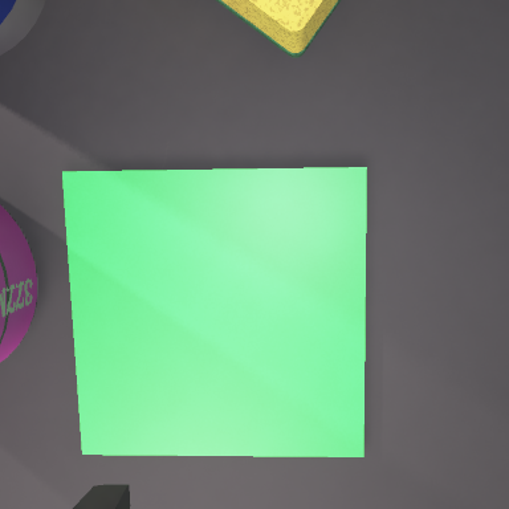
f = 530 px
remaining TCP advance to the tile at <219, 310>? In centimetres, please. 8.2 cm
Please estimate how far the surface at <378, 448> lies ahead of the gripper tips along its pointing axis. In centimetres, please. 8.5 cm
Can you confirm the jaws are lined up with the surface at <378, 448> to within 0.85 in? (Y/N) N
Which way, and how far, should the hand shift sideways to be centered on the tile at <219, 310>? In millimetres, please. left: 30 mm
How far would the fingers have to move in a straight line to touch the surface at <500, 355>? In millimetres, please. 108 mm
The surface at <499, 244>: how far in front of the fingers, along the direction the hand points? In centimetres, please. 8.3 cm
